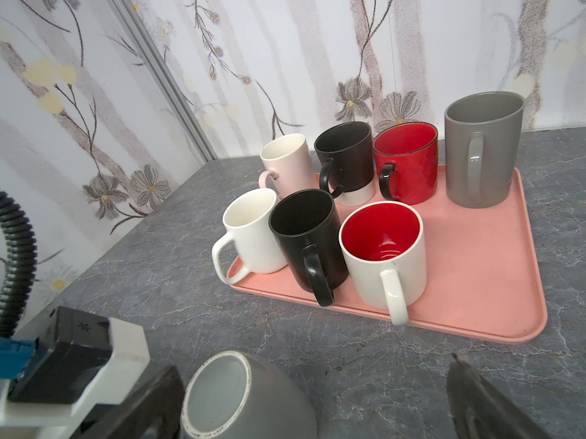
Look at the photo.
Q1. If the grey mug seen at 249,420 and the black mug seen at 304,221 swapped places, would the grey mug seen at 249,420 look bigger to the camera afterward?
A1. no

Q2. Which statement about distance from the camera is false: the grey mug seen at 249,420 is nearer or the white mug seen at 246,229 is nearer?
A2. the white mug is nearer

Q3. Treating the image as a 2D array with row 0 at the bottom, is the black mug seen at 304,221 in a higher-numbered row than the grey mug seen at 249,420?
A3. yes

